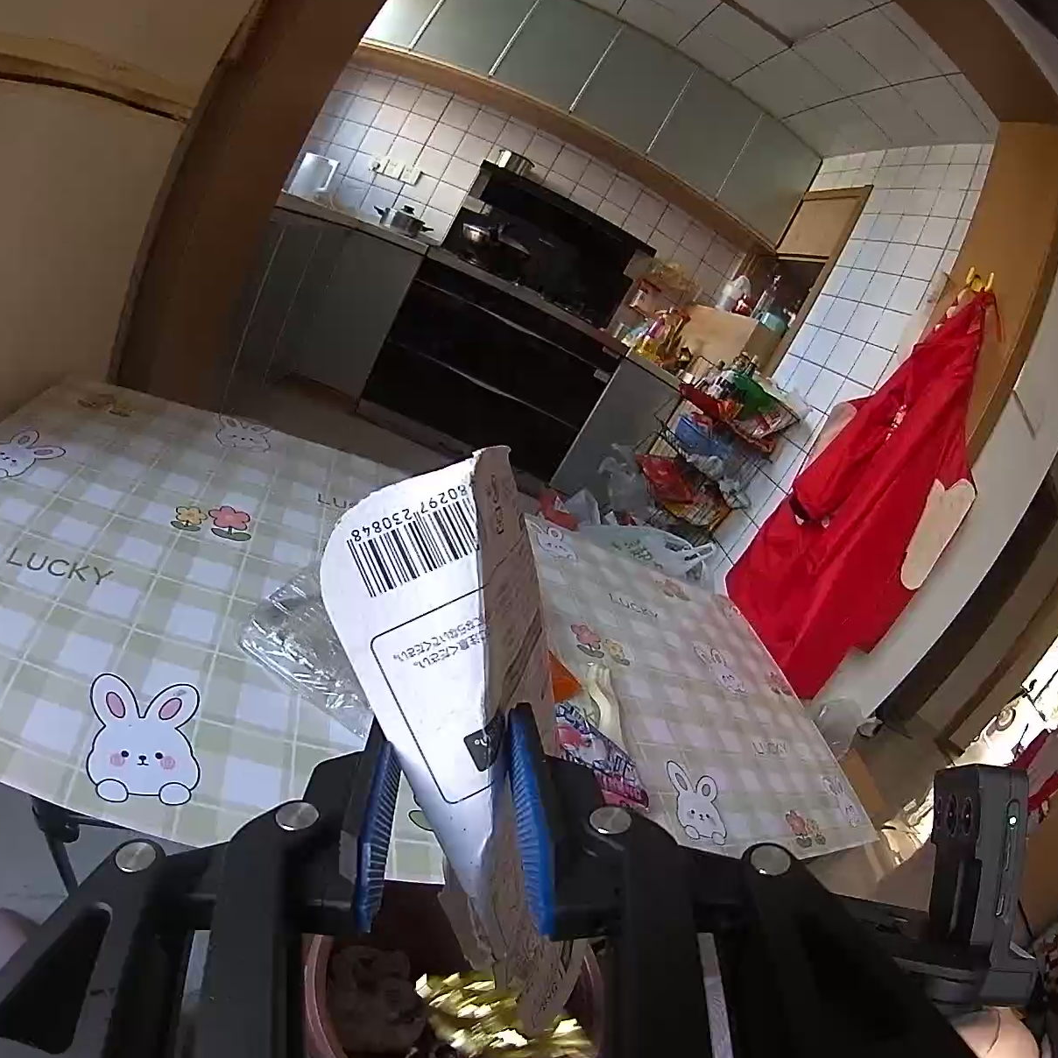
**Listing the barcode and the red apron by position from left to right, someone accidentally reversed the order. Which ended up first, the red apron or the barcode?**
The red apron.

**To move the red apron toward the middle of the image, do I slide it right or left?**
Left.

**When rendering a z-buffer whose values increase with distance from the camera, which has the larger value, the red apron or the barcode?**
The red apron.

